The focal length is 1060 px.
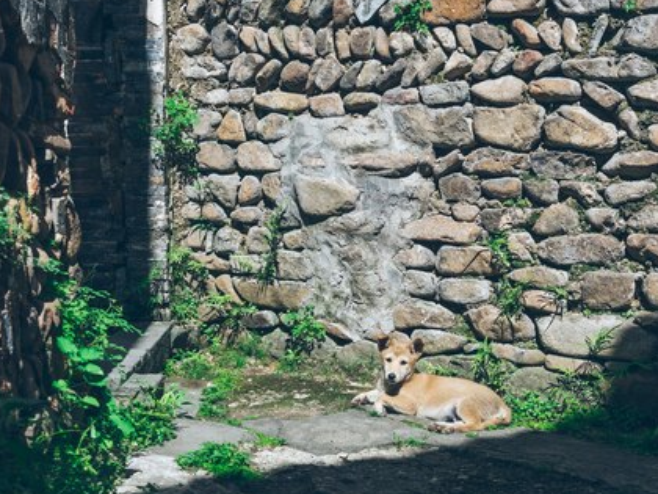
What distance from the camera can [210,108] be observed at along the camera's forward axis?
7915 mm

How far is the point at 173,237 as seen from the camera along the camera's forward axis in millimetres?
7964

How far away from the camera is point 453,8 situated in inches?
267

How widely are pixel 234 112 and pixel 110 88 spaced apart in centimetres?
90

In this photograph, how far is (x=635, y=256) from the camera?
20.5 feet

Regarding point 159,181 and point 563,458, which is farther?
point 159,181

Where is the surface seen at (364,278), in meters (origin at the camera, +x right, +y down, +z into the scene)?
(0.24, 0.22, 7.27)

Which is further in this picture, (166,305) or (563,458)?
(166,305)

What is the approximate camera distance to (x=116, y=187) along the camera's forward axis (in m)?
7.76

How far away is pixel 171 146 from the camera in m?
7.88

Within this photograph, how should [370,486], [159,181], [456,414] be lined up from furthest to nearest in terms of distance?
1. [159,181]
2. [456,414]
3. [370,486]

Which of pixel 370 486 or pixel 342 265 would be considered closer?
pixel 370 486

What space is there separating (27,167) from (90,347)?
3.14 feet

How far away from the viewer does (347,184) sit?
7.32 metres

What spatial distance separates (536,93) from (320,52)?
169 centimetres

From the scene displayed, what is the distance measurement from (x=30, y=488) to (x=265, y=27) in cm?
483

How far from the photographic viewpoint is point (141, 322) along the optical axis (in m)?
7.76

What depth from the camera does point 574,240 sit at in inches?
253

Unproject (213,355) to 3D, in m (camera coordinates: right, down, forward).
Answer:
(-0.84, 0.79, 7.79)

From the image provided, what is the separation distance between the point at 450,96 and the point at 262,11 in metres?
1.67

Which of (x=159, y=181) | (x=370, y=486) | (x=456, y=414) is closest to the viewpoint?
(x=370, y=486)

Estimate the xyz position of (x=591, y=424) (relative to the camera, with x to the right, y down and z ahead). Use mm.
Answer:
(1567, 1058, 6249)

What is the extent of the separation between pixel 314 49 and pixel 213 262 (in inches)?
69.5
